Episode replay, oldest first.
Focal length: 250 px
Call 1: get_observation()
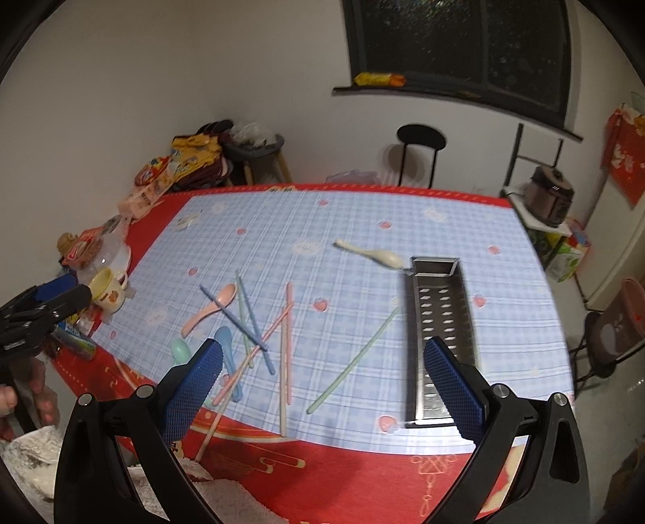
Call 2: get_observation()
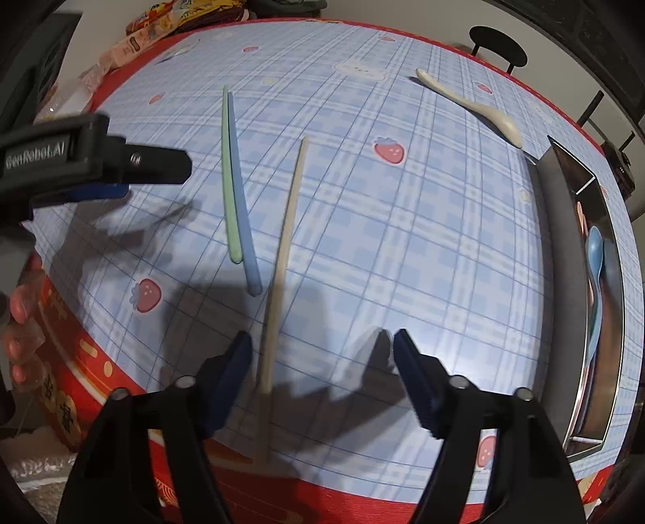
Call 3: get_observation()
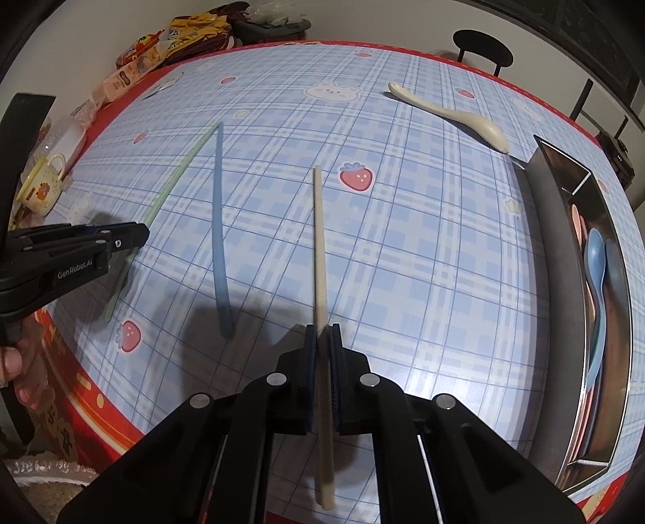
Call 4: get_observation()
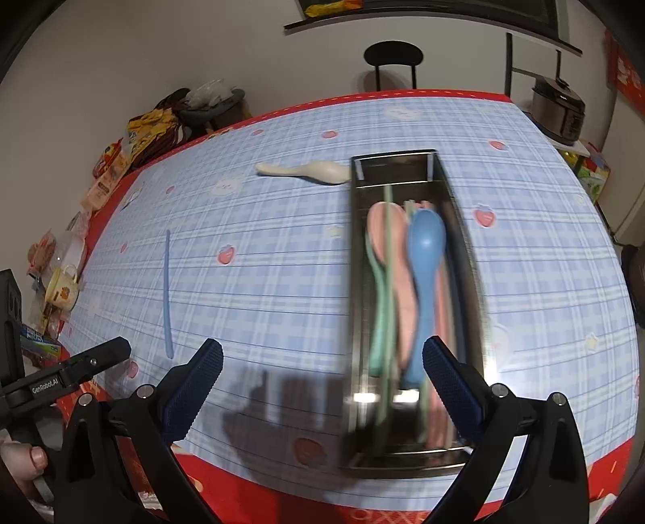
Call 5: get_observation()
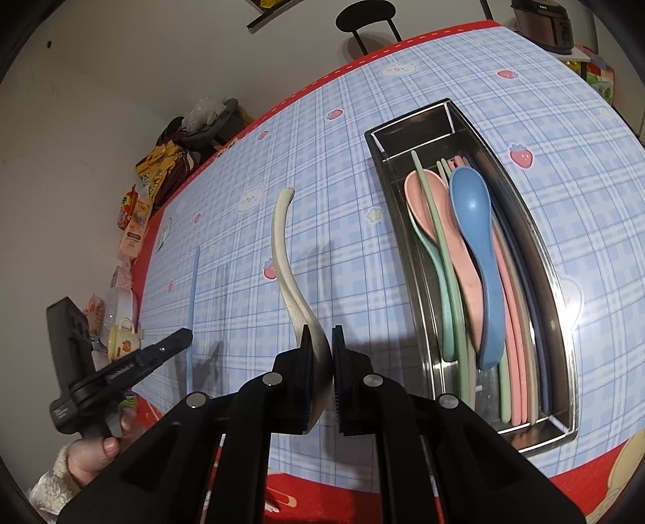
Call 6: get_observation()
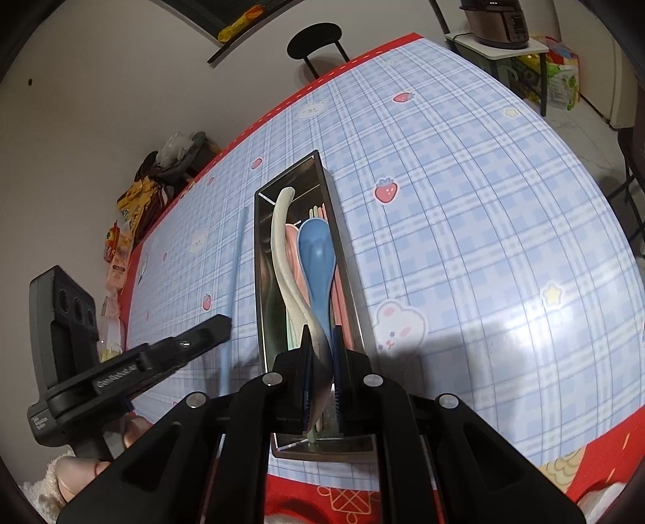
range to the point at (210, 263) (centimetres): 37.8
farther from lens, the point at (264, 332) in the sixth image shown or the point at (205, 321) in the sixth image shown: point at (264, 332) in the sixth image shown
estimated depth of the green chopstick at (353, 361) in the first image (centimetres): 35.5
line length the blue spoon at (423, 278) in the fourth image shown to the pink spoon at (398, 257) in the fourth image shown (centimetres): 2.9
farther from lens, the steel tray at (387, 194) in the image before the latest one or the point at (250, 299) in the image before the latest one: point at (250, 299) in the image before the latest one
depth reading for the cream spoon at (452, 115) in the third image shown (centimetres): 19.4
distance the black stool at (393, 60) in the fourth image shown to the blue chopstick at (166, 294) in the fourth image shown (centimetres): 107.1
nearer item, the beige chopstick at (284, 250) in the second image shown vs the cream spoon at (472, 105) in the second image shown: beige chopstick
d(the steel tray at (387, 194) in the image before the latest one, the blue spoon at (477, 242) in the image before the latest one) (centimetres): 7.8
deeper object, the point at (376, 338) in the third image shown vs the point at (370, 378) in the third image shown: point at (376, 338) in the third image shown
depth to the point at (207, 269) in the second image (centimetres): 14.4
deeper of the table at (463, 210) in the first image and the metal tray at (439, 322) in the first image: table
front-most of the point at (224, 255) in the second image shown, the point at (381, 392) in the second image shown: point at (381, 392) in the second image shown
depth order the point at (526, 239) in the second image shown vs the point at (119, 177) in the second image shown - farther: point at (526, 239) in the second image shown
